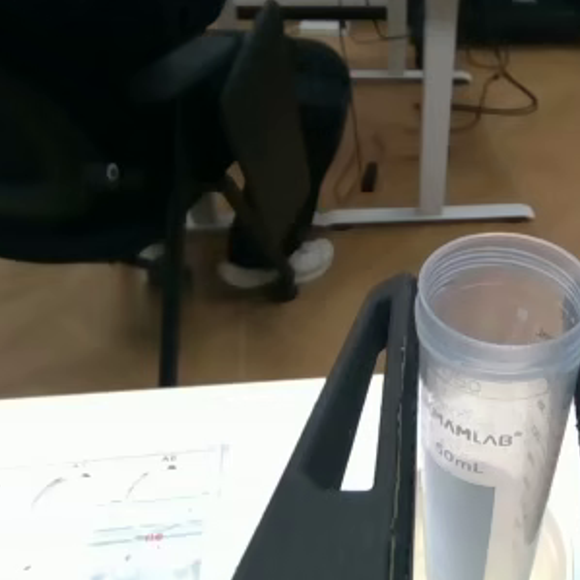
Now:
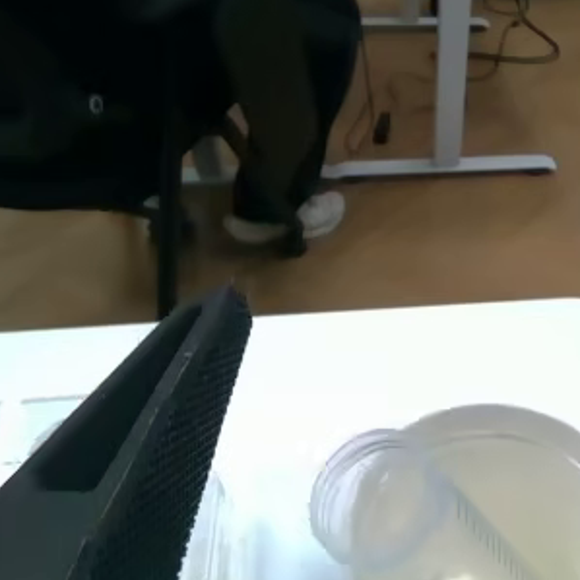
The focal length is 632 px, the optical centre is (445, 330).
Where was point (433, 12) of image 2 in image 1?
[418, 66]
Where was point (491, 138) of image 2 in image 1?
[472, 186]
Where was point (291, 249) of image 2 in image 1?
[283, 293]
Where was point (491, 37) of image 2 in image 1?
[473, 90]
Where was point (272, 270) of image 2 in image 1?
[264, 313]
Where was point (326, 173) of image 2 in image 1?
[317, 221]
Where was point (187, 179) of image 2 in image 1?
[186, 228]
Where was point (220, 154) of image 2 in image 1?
[216, 204]
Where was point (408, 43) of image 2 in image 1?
[394, 95]
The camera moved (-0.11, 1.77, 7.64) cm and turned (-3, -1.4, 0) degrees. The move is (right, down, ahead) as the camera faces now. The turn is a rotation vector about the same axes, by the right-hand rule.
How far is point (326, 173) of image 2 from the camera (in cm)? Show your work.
In image 1: (317, 221)
Lens distortion: small
Corrected for the turn = (317, 221) rotated by (3, 1.4, 0) degrees = (332, 187)
Shift in y = 187 − 173 = 14 px
Pixels from centre = 187 − 330 = -143 px
Depth = (focal length × move down − pixels from centre × move ahead) ÷ shift = (632 × 1.77 − (-143) × 7.64) ÷ 14 = (1118.64 − (-1092.52)) ÷ 14 = 2211.16 ÷ 14 = 157.9 cm
